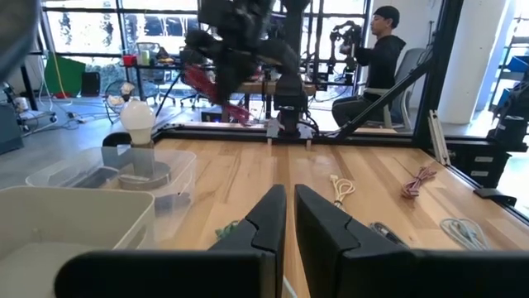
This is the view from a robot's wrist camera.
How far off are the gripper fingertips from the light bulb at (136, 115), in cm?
43.6 centimetres
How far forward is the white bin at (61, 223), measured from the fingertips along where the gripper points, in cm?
17.4 centimetres
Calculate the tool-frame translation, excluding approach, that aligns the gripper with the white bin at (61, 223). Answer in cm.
25.8 centimetres to the left and 13.4 centimetres down
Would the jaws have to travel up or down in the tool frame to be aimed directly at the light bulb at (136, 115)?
down
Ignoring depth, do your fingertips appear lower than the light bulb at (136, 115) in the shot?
yes
